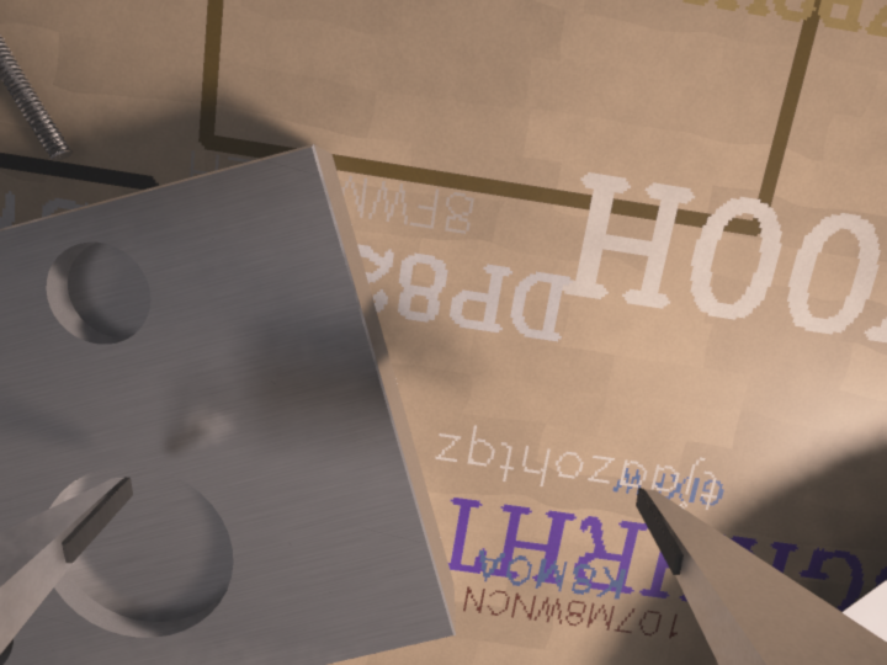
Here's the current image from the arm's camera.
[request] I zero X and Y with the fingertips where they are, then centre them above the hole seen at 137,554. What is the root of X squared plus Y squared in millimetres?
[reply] 62
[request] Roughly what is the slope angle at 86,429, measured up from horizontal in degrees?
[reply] 0
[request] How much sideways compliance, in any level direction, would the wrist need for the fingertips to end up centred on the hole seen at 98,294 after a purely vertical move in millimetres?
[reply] 72
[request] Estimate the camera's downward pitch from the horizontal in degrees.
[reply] 78
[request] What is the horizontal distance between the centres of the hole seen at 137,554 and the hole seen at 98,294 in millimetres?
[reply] 61
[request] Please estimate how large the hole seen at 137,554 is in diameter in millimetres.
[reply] 44
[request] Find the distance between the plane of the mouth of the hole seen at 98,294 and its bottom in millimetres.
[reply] 7
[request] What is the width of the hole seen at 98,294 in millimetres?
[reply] 22
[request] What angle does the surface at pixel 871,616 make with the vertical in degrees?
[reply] 71
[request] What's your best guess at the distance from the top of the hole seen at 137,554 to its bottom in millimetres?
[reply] 5
